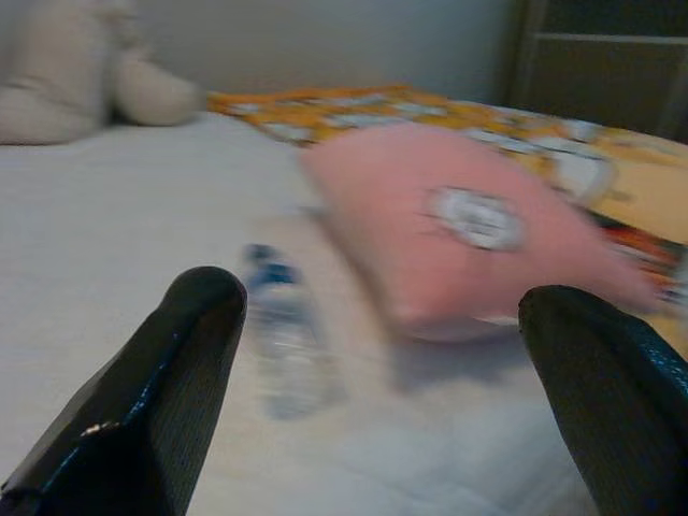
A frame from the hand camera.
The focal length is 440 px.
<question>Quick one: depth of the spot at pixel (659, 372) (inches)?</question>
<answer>2.6 inches.</answer>
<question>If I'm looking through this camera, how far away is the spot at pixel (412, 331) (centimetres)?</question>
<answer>31.7 centimetres.</answer>
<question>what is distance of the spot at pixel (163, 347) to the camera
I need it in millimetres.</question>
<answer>67 millimetres.</answer>
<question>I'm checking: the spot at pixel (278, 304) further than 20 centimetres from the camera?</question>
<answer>Yep.</answer>
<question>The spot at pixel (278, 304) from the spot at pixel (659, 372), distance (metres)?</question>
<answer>0.335 metres.</answer>
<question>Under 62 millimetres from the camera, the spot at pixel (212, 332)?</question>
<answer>Nope.</answer>
